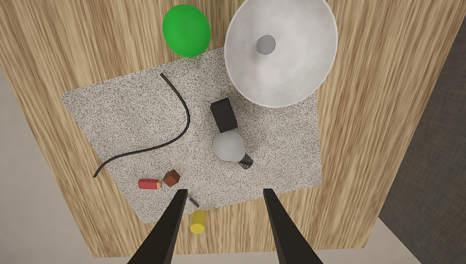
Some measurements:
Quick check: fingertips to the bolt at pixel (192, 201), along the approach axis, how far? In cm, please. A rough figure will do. 20 centimeters.
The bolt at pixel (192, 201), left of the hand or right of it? Left.
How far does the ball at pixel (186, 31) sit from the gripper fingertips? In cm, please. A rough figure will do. 20 centimeters.
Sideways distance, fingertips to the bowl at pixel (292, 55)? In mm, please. Right: 112 millimeters.
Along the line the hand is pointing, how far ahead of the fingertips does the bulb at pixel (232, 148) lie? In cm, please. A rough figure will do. 16 centimeters.
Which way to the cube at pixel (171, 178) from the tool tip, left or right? Left.
